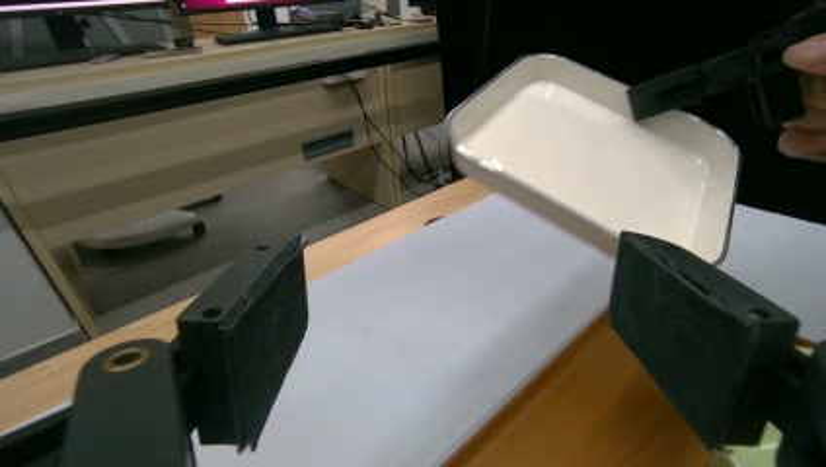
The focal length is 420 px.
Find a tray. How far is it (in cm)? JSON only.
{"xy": [612, 174], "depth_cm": 26.2}
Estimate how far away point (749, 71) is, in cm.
23.6
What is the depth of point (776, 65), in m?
0.224
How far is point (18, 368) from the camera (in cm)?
114.3
